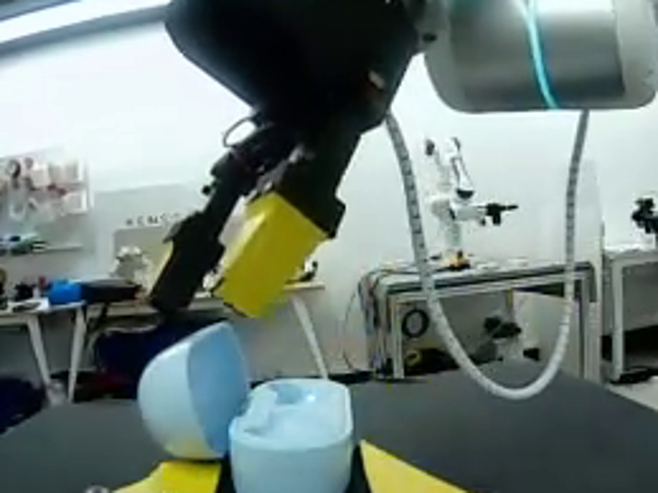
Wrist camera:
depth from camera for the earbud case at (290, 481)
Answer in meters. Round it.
0.09 m
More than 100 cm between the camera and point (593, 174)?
yes
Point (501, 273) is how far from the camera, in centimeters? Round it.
228 cm
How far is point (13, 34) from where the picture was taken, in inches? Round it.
107 in
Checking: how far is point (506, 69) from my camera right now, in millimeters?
336 mm
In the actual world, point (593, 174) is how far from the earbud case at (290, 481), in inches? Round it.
117 in
